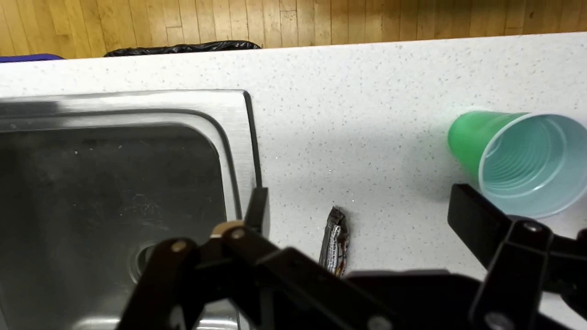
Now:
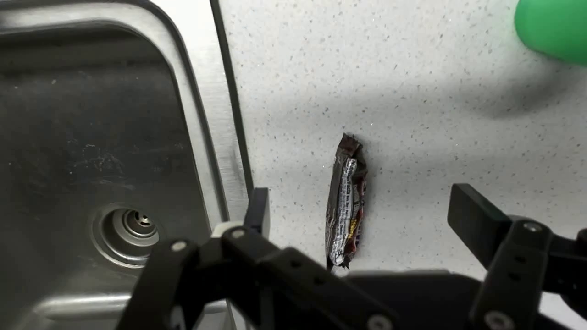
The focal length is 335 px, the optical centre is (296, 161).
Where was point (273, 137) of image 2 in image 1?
[283, 205]
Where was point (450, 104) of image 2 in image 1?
[407, 190]
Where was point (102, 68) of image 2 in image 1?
[158, 140]
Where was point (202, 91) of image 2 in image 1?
[236, 172]
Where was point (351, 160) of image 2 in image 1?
[337, 226]
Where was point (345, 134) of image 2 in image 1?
[333, 207]
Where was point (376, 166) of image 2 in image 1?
[356, 229]
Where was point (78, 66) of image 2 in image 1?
[140, 137]
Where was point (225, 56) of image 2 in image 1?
[255, 150]
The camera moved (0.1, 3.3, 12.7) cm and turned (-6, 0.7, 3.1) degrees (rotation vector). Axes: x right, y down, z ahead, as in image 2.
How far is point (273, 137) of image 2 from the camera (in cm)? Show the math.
In image 1: (283, 205)
Lens distortion: small
Corrected for the turn = (283, 205) rotated by (6, -0.7, -3.1) degrees = (280, 170)
Shift in y = 170 - 137 = 33 px
Pixels from centre = 170 - 161 = 9 px
Depth = (focal length * move down - pixels from centre * move ahead) / shift = (335 * 3.3 - 9 * 12.7) / 33 = (1105.5 - 114.3) / 33 = 991.2 / 33 = 30.0 cm
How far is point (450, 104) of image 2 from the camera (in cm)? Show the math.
In image 1: (407, 190)
Lens distortion: small
Corrected for the turn = (407, 190) rotated by (6, -0.7, -3.1) degrees = (403, 149)
Shift in x = 403 - 450 = -47 px
Pixels from centre = 403 - 296 = 107 px
Depth = (focal length * move right - pixels from centre * move ahead) / shift = (335 * 0.1 - 107 * 12.7) / (-47) = (33.5 - 1358.9) / (-47) = -1325.4 / (-47) = 28.2 cm
